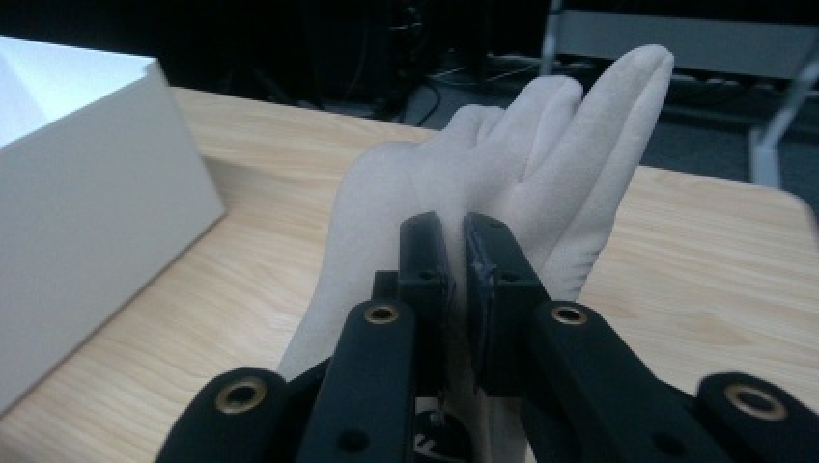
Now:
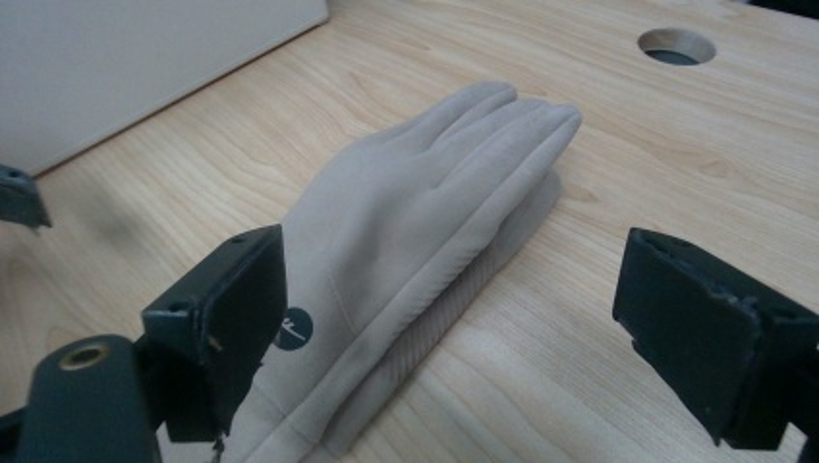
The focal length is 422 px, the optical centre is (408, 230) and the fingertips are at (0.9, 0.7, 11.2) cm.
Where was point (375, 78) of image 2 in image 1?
[282, 265]
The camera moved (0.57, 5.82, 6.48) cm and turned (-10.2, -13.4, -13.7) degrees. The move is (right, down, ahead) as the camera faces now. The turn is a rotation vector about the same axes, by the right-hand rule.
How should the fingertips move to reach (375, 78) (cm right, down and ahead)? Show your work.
Match in image 1: (282, 265)
Lens distortion: small
Corrected for the turn = (282, 265) rotated by (10.2, 13.4, 13.7) degrees = (387, 172)
Disparity in y = 172 - 78 = 94 px
Pixels from centre = 172 - 230 = -58 px
Depth = (focal length · move down - pixels from centre · move ahead) / disparity = (422 · 5.82 - (-58) · 6.48) / 94 = (2456.04 - (-375.84)) / 94 = 2831.88 / 94 = 30.1 cm
Right of the camera = (x - centre x) · depth / focal length = (375 - 408) · 30.1 / 422 = -2.4 cm
Down from the camera = (y - centre y) · depth / focal length = (78 - 230) · 30.1 / 422 = -10.8 cm
Offset = (right, down, depth) - fingertips = (-2.4, -10.8, 30.1) - (0.9, 0.7, 11.2) = (-3.3, -11.5, 18.9) cm
Between the fingers? no
